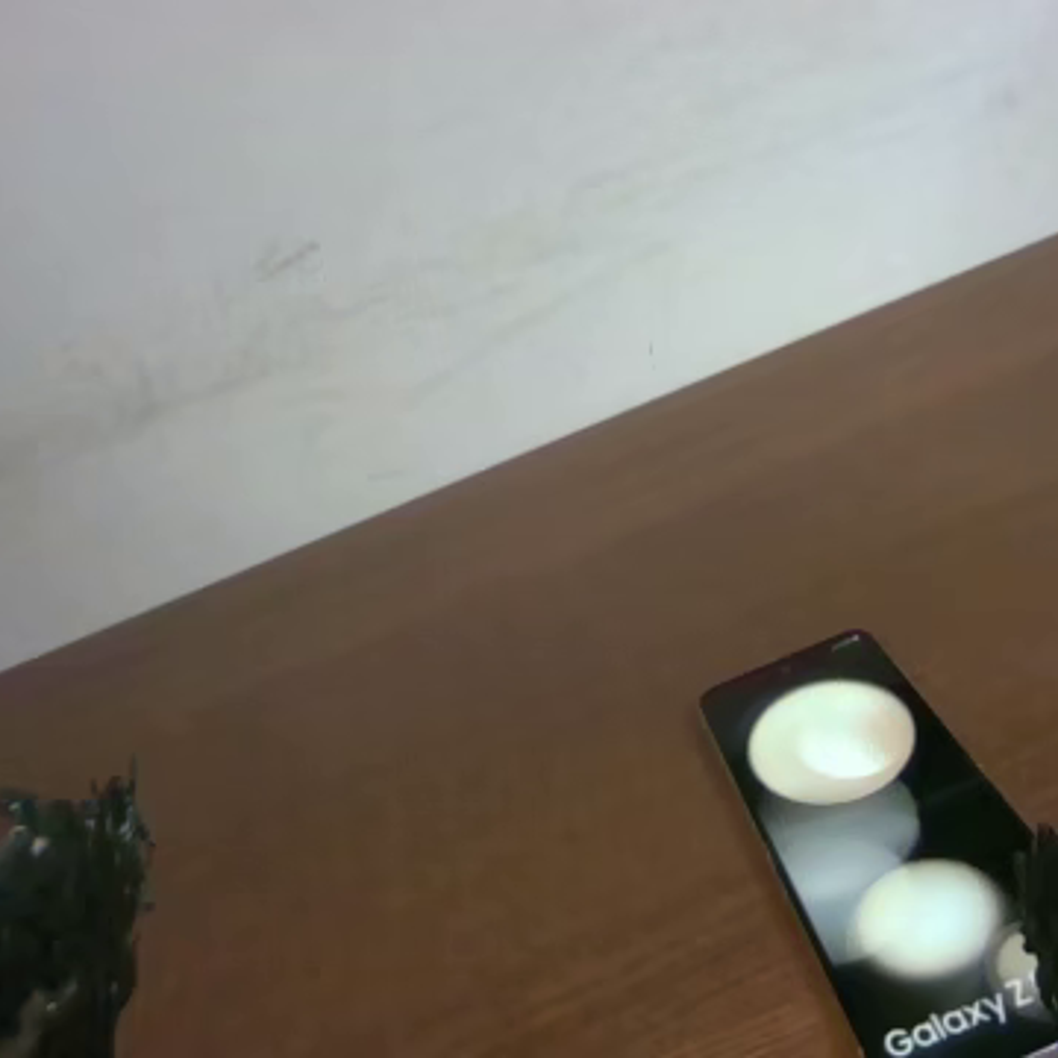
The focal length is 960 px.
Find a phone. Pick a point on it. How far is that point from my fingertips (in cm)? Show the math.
Where the fingertips would meet: pixel (594, 868), depth ≈ 9.5 cm
Phone: pixel (891, 833), depth ≈ 28.6 cm
Ahead = object depth - fingertip depth = 28.6 - 9.5 = 19.1 cm
Right of the fingertips ≈ 8.7 cm
Down from the fingertips ≈ 5.7 cm
Total distance = √(ahead² + right² + down²) = √(19.1² + 8.7² + 5.7²) = 21.7 cm
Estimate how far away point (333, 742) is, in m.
0.434
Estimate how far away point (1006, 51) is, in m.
0.587
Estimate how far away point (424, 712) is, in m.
0.430
